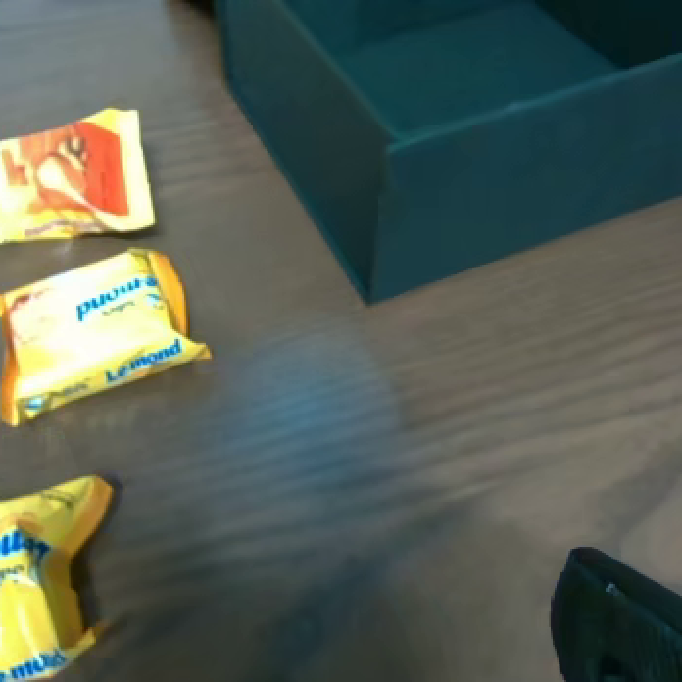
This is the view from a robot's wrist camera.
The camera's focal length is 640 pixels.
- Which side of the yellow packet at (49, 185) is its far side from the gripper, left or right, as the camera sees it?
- Left.
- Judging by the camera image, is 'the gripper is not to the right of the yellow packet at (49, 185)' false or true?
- False.
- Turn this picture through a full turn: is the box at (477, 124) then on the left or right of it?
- Right.
